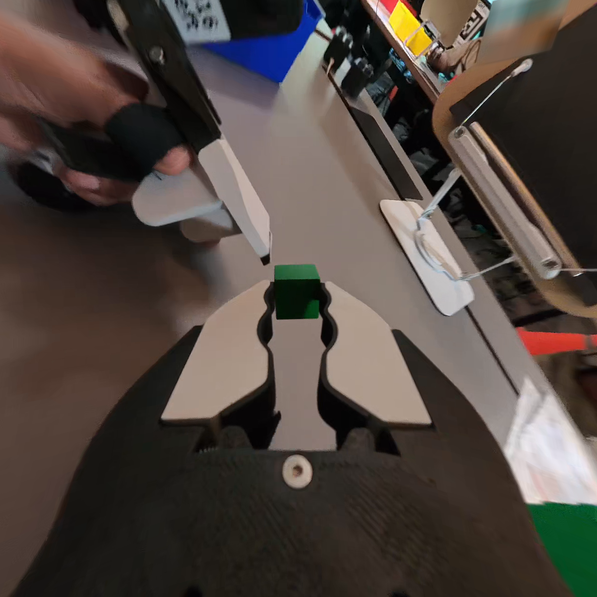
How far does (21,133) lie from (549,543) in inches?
17.72

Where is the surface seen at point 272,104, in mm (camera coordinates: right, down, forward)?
(-40, -295, 381)

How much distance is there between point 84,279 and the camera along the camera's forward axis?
0.159m

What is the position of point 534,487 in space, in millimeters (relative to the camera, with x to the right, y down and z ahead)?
(316, 253, 335)

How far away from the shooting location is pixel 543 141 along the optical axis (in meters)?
0.285

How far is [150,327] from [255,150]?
9.97 inches

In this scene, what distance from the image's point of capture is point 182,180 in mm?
125

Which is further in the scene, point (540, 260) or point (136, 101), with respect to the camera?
point (540, 260)

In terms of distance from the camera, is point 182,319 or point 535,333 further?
point 535,333

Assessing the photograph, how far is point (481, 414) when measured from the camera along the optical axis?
1.112 feet

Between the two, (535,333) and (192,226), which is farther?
(535,333)

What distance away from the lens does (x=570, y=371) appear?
312.2 centimetres

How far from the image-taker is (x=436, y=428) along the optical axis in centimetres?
6.3

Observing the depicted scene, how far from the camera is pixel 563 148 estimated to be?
0.278 metres

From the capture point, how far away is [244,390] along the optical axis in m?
0.071

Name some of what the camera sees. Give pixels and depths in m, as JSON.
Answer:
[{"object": "grey table", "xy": [306, 162], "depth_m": 0.364}, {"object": "small green cube", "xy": [296, 296], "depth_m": 0.138}, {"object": "blue bin", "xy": [268, 52], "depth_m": 0.369}]

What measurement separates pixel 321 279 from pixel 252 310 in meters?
0.182

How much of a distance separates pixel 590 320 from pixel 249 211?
658.2 cm
